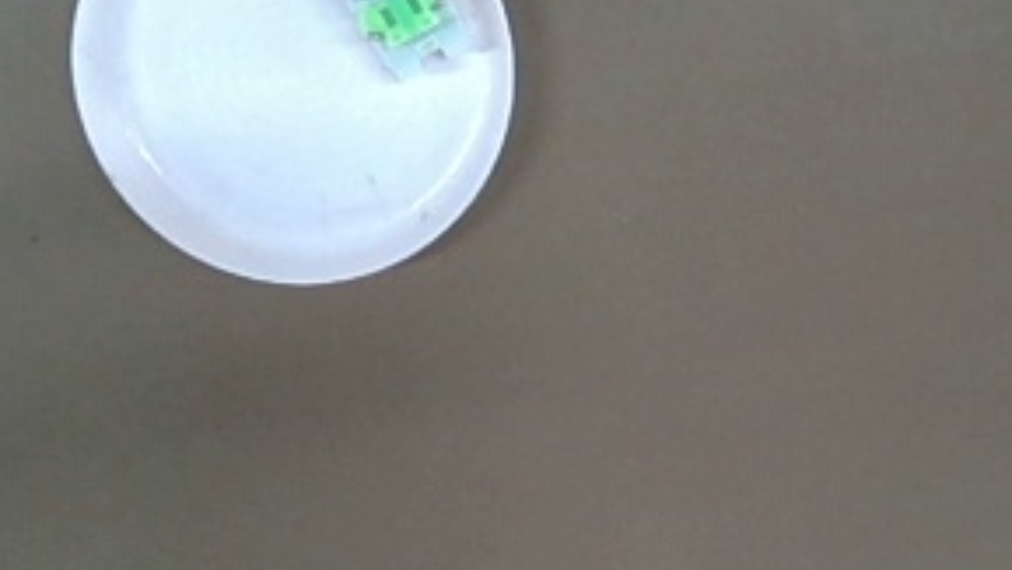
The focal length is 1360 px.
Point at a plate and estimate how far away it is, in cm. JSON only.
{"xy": [246, 120], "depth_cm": 58.5}
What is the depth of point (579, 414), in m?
0.61
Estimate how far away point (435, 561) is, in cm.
62.7
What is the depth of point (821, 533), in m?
0.62
